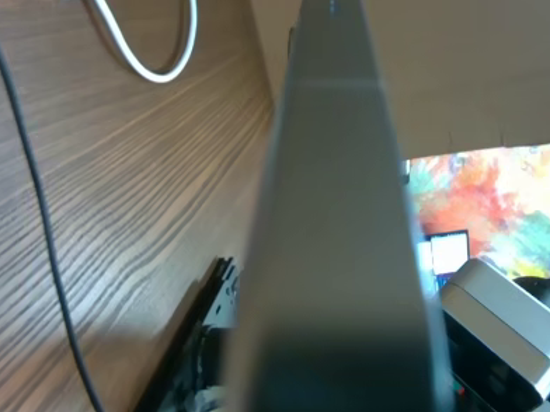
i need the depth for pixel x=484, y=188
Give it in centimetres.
approximately 218.7 centimetres
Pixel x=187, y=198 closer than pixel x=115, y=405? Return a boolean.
false
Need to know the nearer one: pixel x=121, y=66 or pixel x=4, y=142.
pixel x=4, y=142
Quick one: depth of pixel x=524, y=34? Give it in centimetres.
approximately 73.0 centimetres
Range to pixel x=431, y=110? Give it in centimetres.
approximately 83.2 centimetres
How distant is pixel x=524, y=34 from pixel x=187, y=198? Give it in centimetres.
approximately 62.7 centimetres
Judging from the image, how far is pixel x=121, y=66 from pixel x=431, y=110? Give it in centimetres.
approximately 58.2 centimetres
